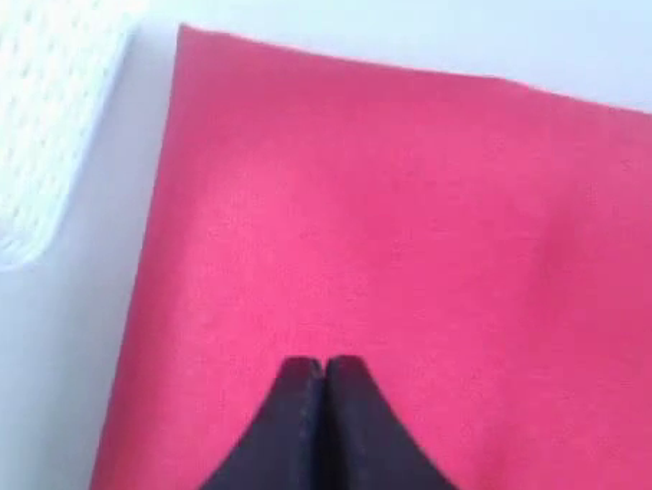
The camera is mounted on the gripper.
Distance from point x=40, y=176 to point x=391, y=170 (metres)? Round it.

My estimate is 0.10 m.

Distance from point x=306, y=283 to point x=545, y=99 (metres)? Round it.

My estimate is 0.09 m.

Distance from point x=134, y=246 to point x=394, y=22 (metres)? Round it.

My estimate is 0.10 m.

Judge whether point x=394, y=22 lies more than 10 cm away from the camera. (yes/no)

Yes.

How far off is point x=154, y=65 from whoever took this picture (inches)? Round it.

Point x=154, y=65 sits about 8 in away.

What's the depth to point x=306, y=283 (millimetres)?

Close to 199 mm.

